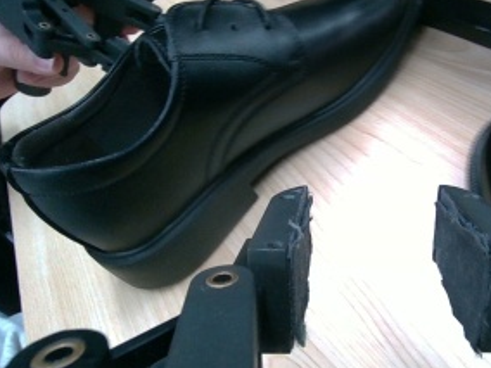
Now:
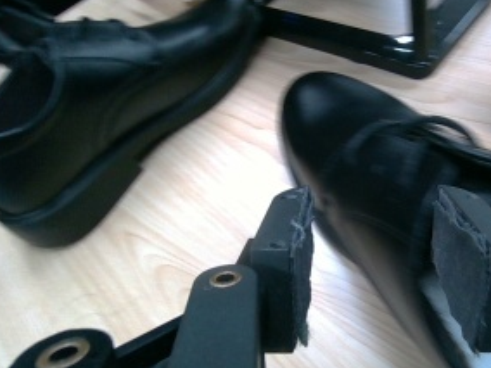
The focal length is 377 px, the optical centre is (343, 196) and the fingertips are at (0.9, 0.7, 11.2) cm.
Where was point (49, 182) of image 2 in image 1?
[150, 217]
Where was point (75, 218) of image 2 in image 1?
[175, 259]
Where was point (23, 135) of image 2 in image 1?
[123, 160]
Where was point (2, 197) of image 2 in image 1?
[96, 234]
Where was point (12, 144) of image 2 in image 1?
[109, 171]
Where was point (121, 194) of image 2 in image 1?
[231, 229]
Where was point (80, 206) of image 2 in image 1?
[182, 244]
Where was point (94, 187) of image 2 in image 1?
[200, 221]
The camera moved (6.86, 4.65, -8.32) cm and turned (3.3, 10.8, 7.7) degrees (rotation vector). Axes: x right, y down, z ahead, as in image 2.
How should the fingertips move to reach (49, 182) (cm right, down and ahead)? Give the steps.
In image 1: (150, 217)
Lens distortion: small
With the camera's turn undone = (150, 217) rotated by (-3.3, -10.8, -7.7) degrees = (55, 277)
Shift in y = 277 - 182 = 95 px
Pixels from centre = 277 - 196 = 81 px
Depth = (focal length × move down - pixels from centre × move ahead) / shift = (377 × 4.65 - 81 × (-8.32)) / 95 = (1753.05 - (-673.92)) / 95 = 2426.97 / 95 = 25.5 cm
Right of the camera ≈ -20.1 cm
Down from the camera ≈ -1.0 cm
Offset = (right, down, depth) - fingertips = (-20.1, -1.0, 25.5) - (0.9, 0.7, 11.2) = (-21.0, -1.7, 14.3) cm
Between the fingers? no
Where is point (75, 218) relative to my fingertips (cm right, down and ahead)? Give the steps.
In image 1: (175, 259)
Lens distortion: small
With the camera's turn undone = (175, 259) rotated by (-3.3, -10.8, -7.7) degrees = (91, 320)
Shift in y = 320 - 218 = 102 px
Pixels from centre = 320 - 196 = 124 px
Depth = (focal length × move down - pixels from centre × move ahead) / shift = (377 × 4.65 - 124 × (-8.32)) / 102 = (1753.05 - (-1031.68)) / 102 = 2784.73 / 102 = 27.3 cm
Right of the camera ≈ -19.6 cm
Down from the camera ≈ 1.6 cm
Offset = (right, down, depth) - fingertips = (-19.6, 1.6, 27.3) - (0.9, 0.7, 11.2) = (-20.5, 0.9, 16.1) cm
Between the fingers? no
